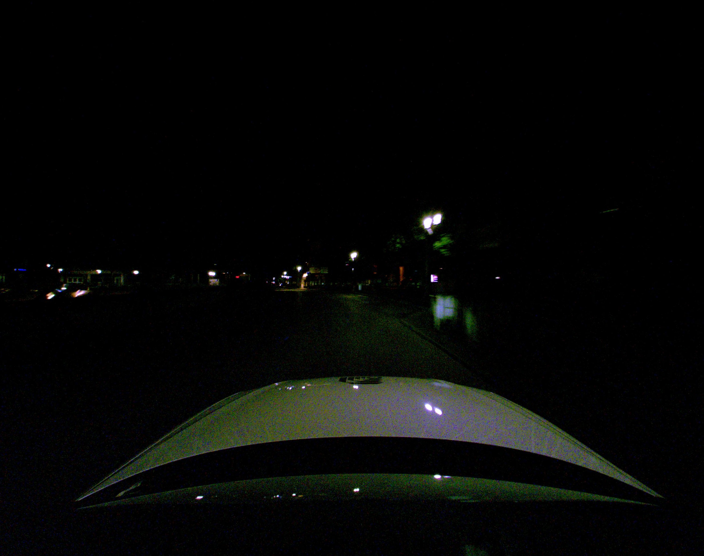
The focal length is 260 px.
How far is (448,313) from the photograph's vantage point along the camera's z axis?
30.4ft

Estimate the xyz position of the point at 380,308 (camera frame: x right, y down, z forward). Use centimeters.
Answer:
(119, 164, 1347)

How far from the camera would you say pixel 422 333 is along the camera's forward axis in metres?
6.97

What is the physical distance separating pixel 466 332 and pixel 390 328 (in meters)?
2.20

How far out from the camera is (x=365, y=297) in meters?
22.6

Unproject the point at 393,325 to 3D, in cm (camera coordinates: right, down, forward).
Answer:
(121, 159, 873)

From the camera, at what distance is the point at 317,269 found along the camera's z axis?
52683 mm

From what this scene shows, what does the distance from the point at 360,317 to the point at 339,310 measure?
111 inches

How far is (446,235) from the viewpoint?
1846cm

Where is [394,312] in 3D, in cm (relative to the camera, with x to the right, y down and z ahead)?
(169, 160, 1196)

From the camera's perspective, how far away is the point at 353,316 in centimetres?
1097

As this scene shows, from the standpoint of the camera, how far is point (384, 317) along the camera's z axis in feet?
34.0

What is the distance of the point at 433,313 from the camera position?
914 cm

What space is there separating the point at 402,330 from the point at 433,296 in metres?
2.23

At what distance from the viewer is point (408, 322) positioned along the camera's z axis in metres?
8.51
